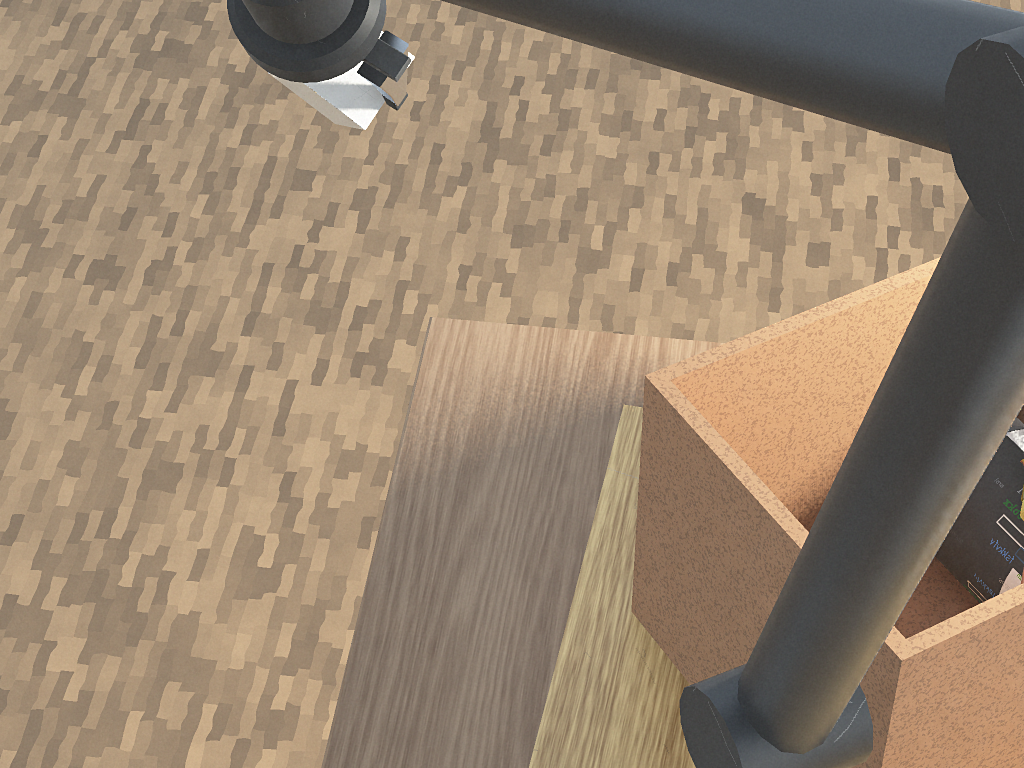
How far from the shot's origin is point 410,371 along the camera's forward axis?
226.9 cm

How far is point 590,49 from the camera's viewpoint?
2688 millimetres

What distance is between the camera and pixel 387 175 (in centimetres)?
250.7

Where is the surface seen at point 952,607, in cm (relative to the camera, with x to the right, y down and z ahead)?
(23.1, 11.7, 115.7)

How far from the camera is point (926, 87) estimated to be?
22.86 inches

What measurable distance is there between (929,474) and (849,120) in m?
0.119

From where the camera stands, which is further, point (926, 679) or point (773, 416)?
point (773, 416)

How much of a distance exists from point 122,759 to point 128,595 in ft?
0.620

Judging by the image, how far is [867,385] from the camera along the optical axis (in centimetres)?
112.7

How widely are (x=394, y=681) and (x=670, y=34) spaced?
0.537 meters

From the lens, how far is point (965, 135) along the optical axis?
22.29 inches

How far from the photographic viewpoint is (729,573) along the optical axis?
1036 mm

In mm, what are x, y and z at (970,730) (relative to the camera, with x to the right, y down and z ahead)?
(206, 155, 988)

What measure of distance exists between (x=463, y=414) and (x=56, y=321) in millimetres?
1153

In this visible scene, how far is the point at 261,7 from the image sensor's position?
0.990 meters

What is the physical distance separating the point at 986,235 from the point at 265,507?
1592mm

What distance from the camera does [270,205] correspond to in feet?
8.094

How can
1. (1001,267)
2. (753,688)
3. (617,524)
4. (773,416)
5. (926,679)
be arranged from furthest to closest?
(617,524) → (773,416) → (926,679) → (753,688) → (1001,267)

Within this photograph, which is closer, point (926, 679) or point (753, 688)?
point (753, 688)

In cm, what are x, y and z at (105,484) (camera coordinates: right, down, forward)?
(-39.7, 9.8, 215.1)

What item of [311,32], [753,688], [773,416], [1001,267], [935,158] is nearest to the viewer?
[1001,267]

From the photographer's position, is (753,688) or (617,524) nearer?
(753,688)

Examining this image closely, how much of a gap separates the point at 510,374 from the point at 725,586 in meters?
0.287
